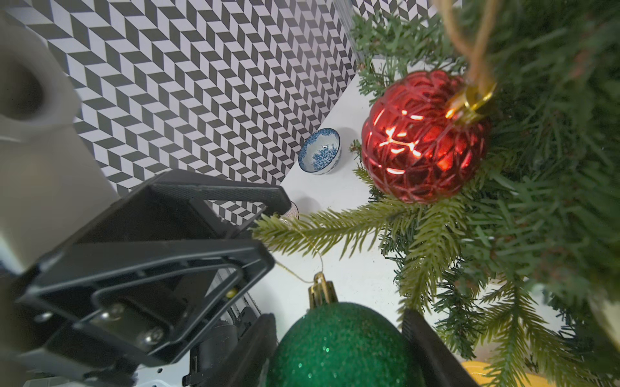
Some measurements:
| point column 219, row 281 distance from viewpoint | 4 in. |
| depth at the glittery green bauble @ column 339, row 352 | 3 in. |
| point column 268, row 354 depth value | 3 in. |
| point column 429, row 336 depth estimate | 3 in. |
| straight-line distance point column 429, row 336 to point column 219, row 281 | 4 in. |
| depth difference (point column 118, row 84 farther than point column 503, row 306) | 9 in. |
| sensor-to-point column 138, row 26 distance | 15 in. |
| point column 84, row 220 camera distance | 4 in. |
